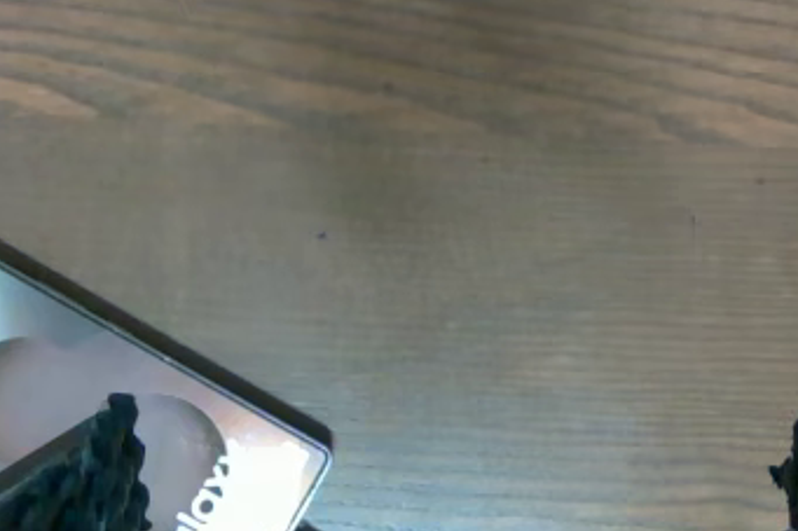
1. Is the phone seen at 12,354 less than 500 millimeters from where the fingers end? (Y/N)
Y
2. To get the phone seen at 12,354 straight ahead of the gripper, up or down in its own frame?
down
